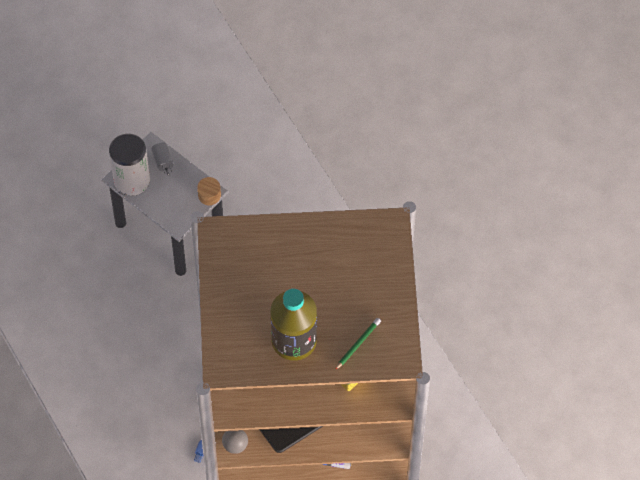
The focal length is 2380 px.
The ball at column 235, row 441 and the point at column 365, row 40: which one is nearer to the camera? ball at column 235, row 441
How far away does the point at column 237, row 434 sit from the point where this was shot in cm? 389
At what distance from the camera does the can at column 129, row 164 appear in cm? 421
